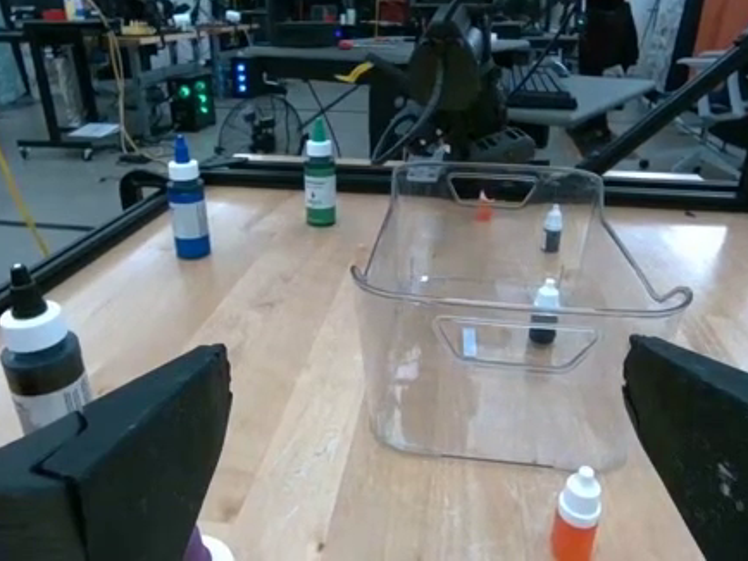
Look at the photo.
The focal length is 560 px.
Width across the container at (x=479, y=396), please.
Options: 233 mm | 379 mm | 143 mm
143 mm
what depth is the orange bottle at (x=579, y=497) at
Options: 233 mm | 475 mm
233 mm
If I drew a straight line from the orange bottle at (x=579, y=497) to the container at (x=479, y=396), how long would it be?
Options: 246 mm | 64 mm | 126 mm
64 mm
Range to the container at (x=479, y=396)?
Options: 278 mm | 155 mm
278 mm
